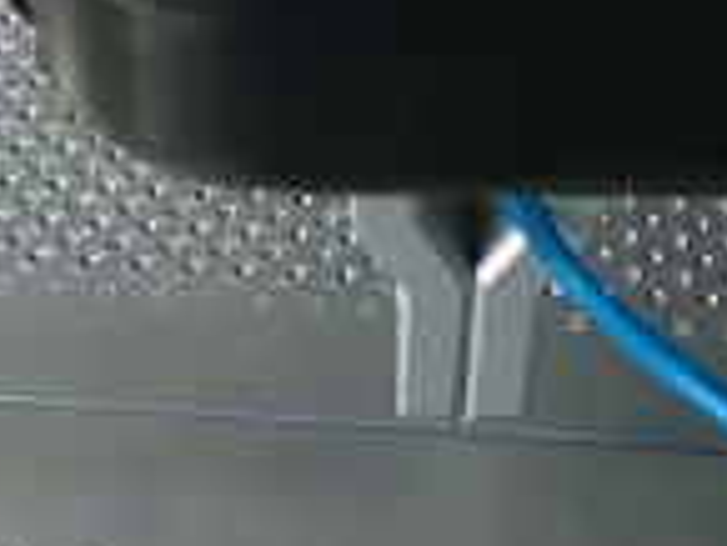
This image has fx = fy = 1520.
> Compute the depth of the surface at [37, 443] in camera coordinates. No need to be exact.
Relative to the camera, the surface at [37, 443] sits at a depth of 53 cm.
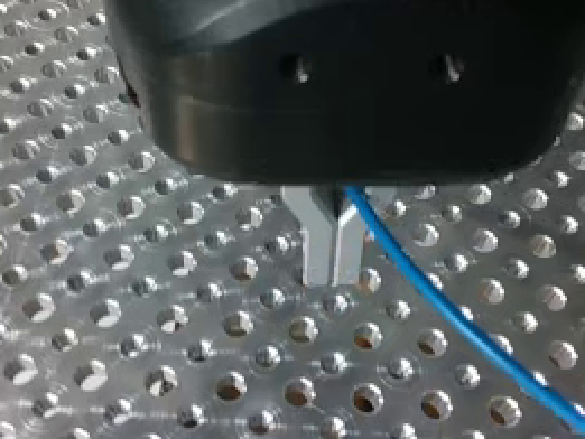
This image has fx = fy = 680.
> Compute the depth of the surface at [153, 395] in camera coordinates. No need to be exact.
Relative to the camera, the surface at [153, 395] sits at a depth of 19 cm.
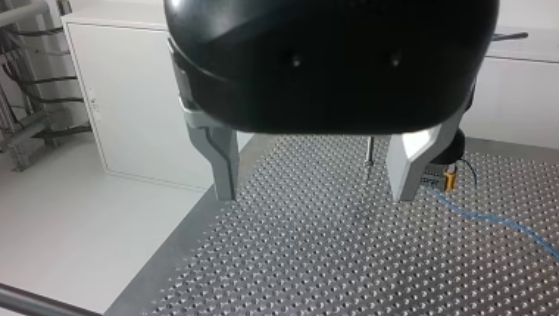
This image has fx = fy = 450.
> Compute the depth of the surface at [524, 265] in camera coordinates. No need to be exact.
Relative to the camera, the surface at [524, 265] sits at a depth of 61 cm.
